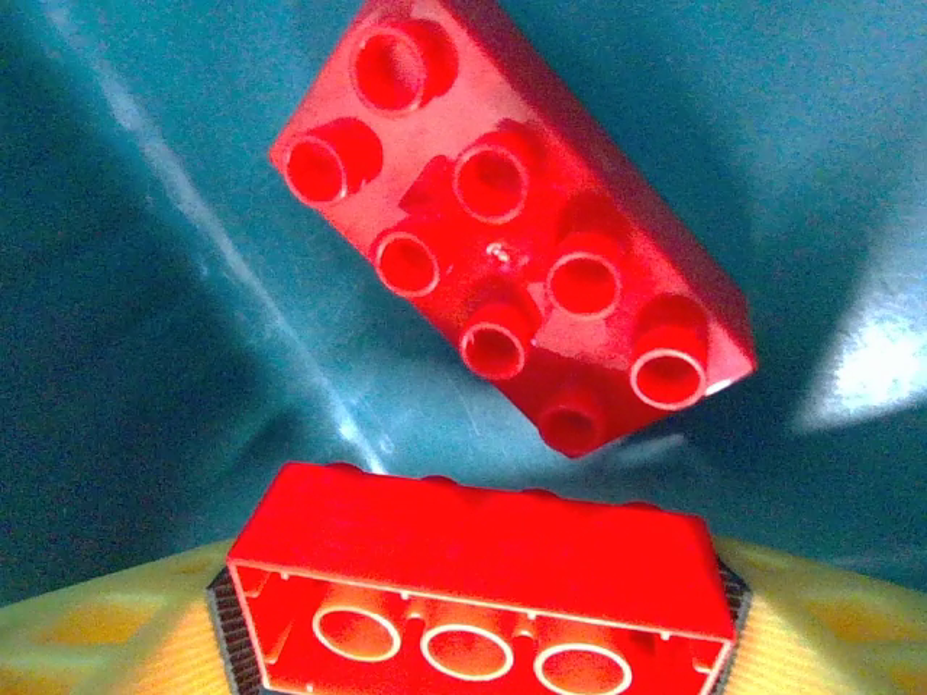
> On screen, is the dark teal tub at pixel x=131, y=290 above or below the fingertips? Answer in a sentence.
In the picture, the dark teal tub at pixel x=131, y=290 is above the fingertips.
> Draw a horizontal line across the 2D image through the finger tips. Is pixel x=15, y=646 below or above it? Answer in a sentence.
Pixel x=15, y=646 appears below the finger tips in the 2D image.
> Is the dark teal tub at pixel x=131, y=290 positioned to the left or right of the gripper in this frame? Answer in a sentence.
The lateral correction needed for the dark teal tub at pixel x=131, y=290 is to the left.
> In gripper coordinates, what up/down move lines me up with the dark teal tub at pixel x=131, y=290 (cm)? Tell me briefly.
Go 3.8 centimeters up.
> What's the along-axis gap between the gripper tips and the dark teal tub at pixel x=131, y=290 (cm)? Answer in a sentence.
The forward distance from the fingertips along the gripper's pointing direction to the dark teal tub at pixel x=131, y=290 is 2.6 centimeters.
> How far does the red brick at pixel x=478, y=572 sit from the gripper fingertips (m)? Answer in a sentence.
The distance from the fingertips to the red brick at pixel x=478, y=572 is 0.024 meters.
